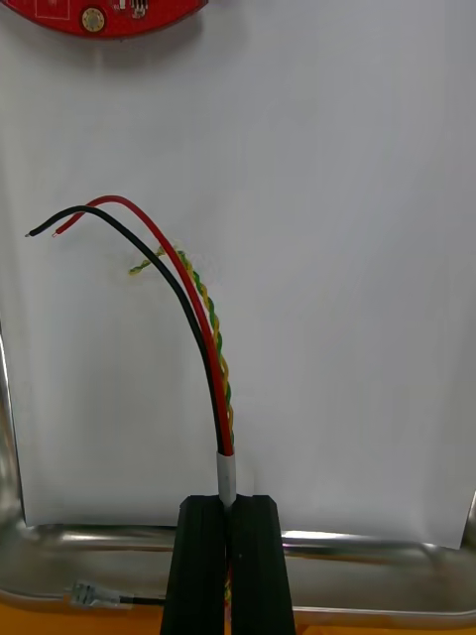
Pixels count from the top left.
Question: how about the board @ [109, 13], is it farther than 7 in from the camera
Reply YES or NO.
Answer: NO.

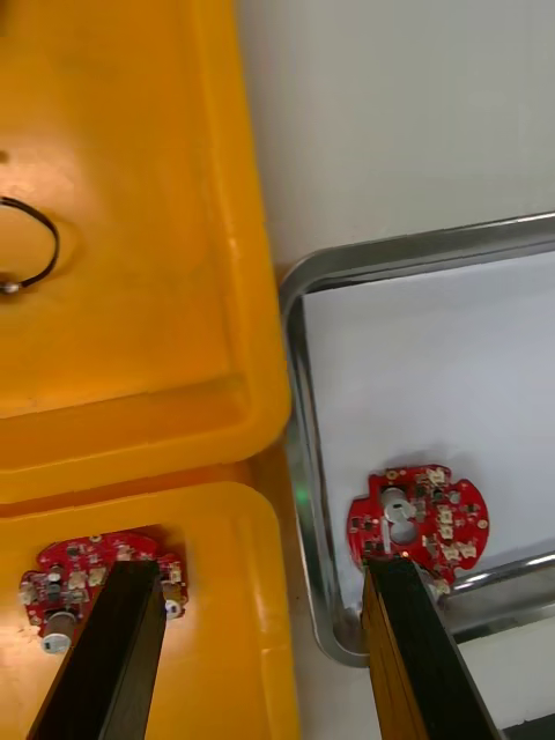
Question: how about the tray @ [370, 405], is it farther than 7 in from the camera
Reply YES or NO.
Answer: YES.

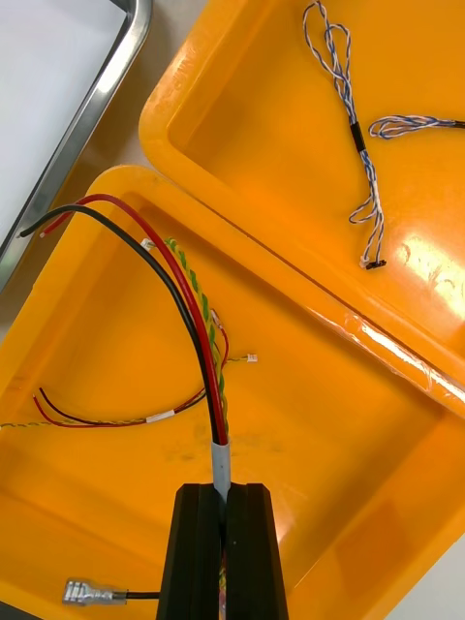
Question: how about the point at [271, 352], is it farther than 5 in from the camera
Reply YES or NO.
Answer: YES.

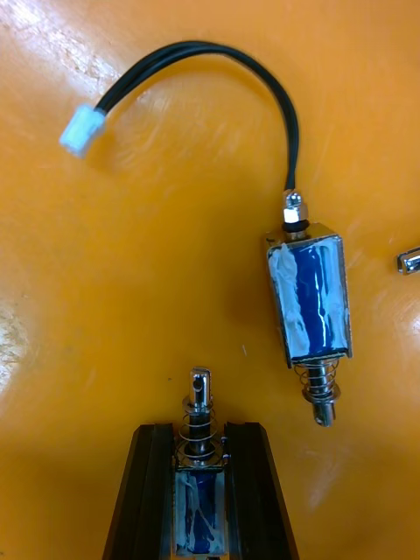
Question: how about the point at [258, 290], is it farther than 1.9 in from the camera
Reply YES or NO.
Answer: YES.

